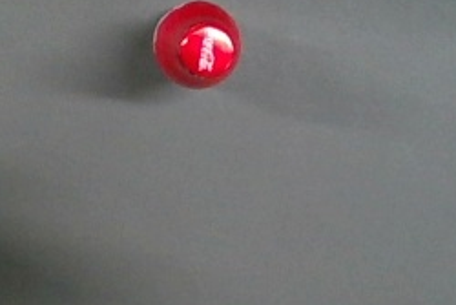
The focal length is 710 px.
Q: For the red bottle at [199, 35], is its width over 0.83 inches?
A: yes
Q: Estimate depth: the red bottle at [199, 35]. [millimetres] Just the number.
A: 395
